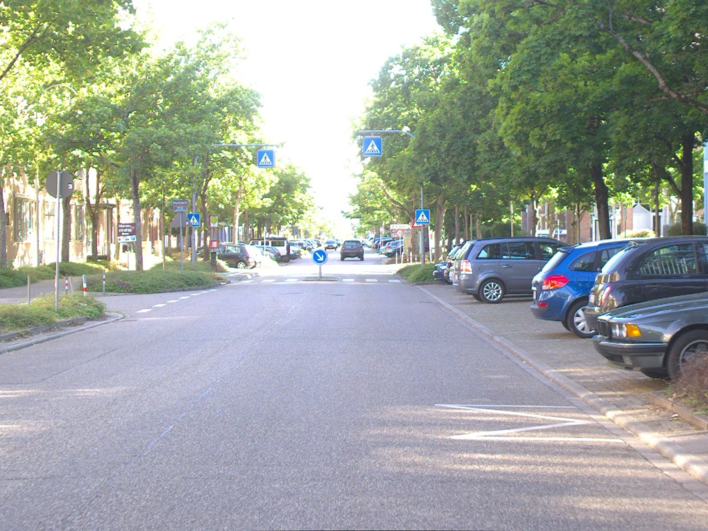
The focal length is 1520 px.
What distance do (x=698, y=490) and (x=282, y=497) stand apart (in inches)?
107

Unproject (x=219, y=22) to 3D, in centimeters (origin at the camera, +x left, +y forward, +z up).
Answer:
(672, 7584, 1208)

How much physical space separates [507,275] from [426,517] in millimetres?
29212

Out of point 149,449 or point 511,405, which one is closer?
point 149,449

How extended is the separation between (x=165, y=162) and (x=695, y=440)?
47627 mm

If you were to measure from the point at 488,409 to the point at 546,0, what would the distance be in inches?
826

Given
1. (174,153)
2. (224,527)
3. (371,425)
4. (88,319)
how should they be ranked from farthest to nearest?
1. (174,153)
2. (88,319)
3. (371,425)
4. (224,527)

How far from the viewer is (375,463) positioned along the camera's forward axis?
10.6 m

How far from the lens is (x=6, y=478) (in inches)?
389

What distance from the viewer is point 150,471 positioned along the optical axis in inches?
399

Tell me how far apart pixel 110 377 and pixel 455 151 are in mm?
35886

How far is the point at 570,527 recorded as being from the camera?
27.1 feet

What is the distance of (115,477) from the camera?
9785 mm

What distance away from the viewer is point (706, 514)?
29.0 ft

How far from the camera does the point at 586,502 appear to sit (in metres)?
9.07

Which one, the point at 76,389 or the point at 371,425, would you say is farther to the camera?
the point at 76,389

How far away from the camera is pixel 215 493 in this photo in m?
9.13

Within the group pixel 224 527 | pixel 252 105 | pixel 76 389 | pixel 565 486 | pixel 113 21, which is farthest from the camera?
pixel 252 105

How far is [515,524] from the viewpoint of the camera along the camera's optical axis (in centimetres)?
839

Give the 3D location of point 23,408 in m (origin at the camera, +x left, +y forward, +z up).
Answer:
(3.13, 14.40, -1.35)

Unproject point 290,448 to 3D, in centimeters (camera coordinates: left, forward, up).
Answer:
(48, 1128, -135)

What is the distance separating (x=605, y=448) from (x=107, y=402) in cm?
526
